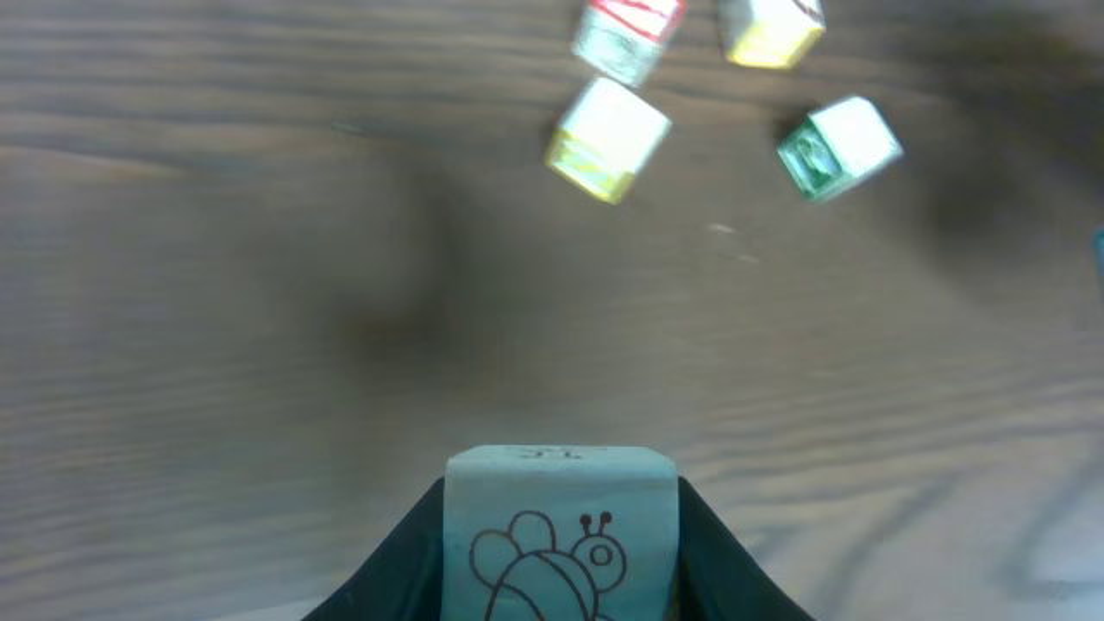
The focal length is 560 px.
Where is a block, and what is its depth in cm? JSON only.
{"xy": [561, 511], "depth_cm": 7.7}
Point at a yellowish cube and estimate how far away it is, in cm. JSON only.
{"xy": [771, 28], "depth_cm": 25.3}
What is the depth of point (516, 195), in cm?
23.5
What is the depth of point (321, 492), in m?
0.193
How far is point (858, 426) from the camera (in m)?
0.241
